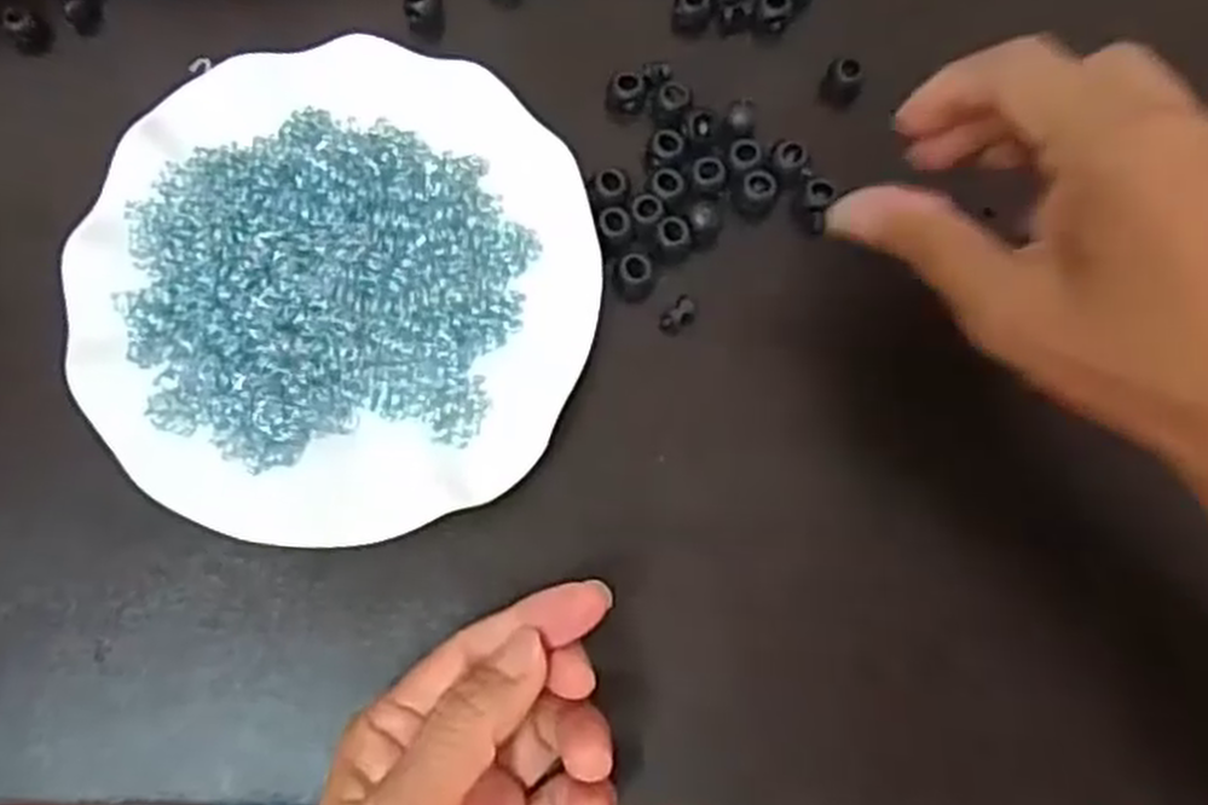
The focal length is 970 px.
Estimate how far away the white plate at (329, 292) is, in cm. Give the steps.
Edge pixels: (62, 292), (602, 292)
Physical size ≈ 19.7 cm
Size in the image = 602 − 62 = 540 px
Distance from the camera = focal length × physical size / size in the image = 970 × 19.7 / 540 = 35.4 cm
